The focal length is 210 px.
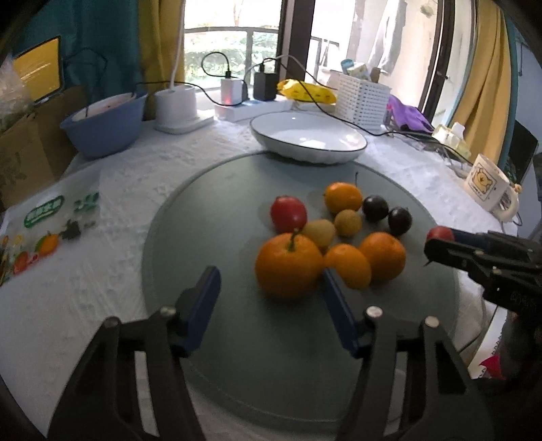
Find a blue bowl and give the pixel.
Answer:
(102, 122)

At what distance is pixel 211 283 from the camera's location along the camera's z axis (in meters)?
0.098

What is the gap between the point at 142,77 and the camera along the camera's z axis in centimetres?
28.9

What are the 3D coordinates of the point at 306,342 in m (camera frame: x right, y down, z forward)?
(0.023, 0.077, 0.111)

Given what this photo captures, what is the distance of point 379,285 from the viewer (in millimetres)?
142

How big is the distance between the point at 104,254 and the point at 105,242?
1.4cm

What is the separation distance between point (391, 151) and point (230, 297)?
1.251ft

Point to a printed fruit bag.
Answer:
(47, 210)

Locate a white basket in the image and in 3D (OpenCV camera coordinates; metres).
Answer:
[362, 98], at (0.195, -0.251, 0.348)

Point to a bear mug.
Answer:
[488,186]

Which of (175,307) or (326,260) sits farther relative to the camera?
(326,260)

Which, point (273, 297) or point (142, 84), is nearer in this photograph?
point (273, 297)

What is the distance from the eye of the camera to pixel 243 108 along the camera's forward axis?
36.3 cm

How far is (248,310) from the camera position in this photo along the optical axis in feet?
0.410

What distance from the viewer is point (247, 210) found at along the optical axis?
19.1 cm

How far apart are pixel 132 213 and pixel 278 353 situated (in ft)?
0.587

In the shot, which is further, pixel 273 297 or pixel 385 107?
pixel 385 107

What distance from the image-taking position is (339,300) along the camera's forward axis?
86 millimetres

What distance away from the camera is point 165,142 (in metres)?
0.287

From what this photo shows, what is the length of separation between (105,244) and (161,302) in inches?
3.38

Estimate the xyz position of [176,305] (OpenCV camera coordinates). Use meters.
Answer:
(-0.040, 0.037, 0.078)
